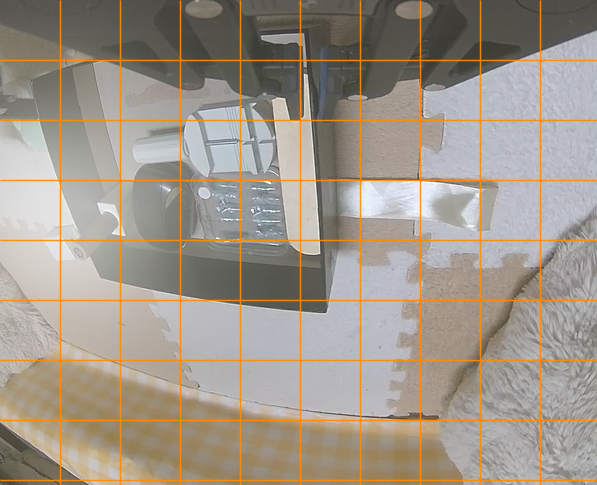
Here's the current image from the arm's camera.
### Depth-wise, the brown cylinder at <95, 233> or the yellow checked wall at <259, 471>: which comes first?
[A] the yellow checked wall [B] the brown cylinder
[B]

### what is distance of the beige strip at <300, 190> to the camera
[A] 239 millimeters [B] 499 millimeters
[A]

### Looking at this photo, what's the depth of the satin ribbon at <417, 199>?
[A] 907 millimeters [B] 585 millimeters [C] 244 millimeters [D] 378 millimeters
[C]

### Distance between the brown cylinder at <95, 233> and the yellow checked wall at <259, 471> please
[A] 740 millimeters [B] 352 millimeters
[B]

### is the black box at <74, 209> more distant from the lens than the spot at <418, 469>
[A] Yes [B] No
[B]

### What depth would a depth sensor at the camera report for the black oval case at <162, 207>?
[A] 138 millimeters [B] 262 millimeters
[B]

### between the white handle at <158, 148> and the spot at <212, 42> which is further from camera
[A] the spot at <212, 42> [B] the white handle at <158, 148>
[B]

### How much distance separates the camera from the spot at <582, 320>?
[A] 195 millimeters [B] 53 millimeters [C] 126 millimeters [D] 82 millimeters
[A]

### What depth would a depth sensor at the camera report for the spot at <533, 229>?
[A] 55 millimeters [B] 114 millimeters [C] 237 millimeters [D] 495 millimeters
[C]

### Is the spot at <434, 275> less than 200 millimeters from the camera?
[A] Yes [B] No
[B]

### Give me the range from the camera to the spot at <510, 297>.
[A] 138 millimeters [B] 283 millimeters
[B]

